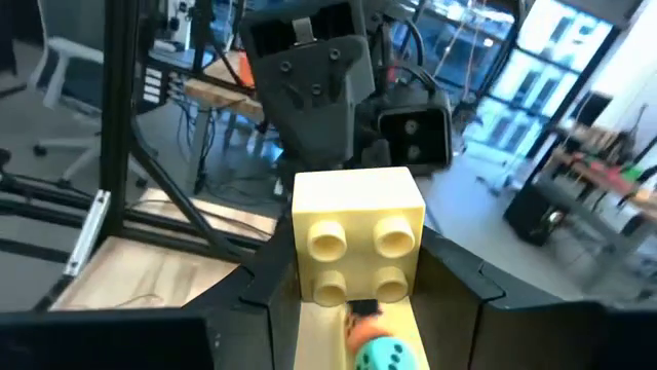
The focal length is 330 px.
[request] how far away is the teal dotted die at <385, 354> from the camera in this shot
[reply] about 54 centimetres
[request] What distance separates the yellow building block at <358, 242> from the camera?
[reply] about 8 centimetres
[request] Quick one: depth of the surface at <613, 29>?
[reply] about 379 centimetres
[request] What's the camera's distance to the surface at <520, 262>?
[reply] about 293 centimetres
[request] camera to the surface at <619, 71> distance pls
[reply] about 372 centimetres
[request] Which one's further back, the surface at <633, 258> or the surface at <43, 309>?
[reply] the surface at <633, 258>
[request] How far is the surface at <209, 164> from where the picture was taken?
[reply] about 239 centimetres
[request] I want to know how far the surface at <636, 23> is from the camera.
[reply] about 363 centimetres
